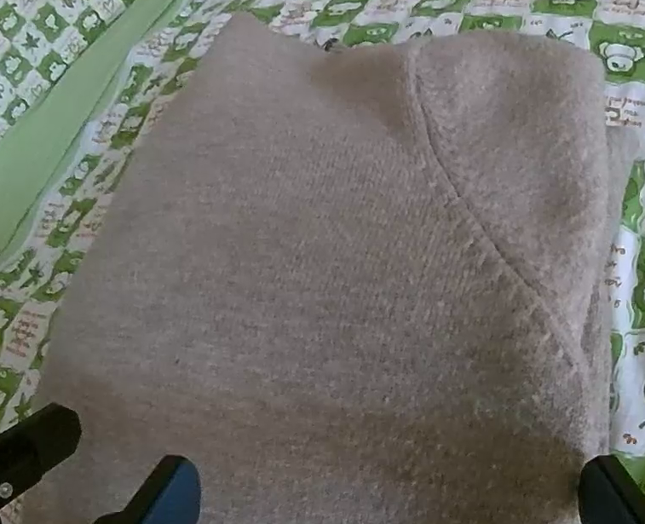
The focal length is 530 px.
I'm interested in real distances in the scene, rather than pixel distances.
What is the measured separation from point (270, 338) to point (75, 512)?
0.365ft

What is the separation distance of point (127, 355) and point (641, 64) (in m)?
0.288

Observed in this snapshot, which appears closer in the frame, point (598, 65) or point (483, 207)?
point (483, 207)

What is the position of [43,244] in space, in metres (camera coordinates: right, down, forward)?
(-0.226, -0.019, 0.382)

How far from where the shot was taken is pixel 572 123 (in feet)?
0.575

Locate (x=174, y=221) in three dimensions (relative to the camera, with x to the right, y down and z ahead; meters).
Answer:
(-0.059, -0.017, 0.202)

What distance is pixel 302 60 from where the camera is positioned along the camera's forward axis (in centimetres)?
28.3

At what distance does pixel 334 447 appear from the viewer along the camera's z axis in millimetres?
141

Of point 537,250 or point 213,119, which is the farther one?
point 213,119

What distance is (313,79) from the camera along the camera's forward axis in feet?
0.862

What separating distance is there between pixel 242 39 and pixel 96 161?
199 mm

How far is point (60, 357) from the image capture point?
194 mm

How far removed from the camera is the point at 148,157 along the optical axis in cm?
24.0

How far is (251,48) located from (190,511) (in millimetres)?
253

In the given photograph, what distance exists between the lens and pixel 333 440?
14.2 centimetres

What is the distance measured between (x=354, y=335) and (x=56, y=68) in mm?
618

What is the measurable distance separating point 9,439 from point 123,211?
0.118 meters

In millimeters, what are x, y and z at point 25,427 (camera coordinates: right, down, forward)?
(-94, 48, 138)

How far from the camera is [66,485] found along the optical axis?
0.178m

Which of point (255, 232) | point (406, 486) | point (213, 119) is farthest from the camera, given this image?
point (213, 119)

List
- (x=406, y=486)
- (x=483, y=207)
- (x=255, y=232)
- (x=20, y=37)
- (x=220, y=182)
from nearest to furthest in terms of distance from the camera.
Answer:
(x=406, y=486) → (x=483, y=207) → (x=255, y=232) → (x=220, y=182) → (x=20, y=37)

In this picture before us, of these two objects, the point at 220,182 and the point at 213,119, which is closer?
the point at 220,182

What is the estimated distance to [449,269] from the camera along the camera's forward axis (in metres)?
0.149
